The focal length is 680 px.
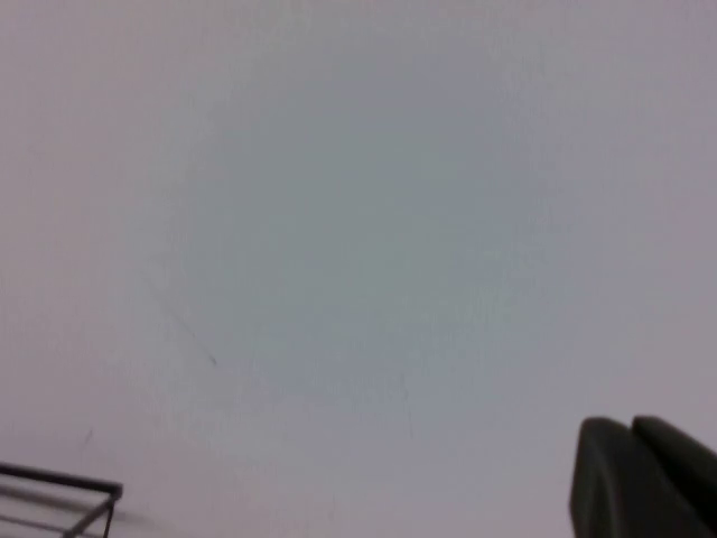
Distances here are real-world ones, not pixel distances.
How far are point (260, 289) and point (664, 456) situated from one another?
0.49m

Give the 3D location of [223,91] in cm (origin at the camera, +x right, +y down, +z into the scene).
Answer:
(-11.0, -16.0, 56.7)

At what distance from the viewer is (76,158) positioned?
0.59 m

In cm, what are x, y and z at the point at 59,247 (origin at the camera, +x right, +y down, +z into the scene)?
(-25.6, -3.2, 59.3)

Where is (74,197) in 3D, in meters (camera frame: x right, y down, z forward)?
(-0.242, -0.074, 0.589)

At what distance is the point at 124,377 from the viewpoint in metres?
0.59

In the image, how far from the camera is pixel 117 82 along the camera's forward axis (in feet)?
1.89

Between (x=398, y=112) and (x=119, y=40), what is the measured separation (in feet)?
0.80

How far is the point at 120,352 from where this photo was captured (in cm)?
59.1

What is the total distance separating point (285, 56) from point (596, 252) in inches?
11.67

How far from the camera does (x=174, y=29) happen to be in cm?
56.8

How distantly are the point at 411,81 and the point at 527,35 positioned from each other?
0.10 meters

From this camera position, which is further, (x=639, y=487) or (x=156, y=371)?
(x=156, y=371)

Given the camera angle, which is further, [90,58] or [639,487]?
[90,58]

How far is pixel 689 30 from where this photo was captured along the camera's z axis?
0.52 metres

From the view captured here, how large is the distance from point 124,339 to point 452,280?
0.934 feet

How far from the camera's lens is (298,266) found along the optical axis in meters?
0.57

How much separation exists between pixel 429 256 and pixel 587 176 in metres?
0.14

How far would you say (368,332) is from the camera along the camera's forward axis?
566mm

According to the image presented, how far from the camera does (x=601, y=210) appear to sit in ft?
1.76

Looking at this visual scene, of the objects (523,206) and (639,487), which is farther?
(523,206)
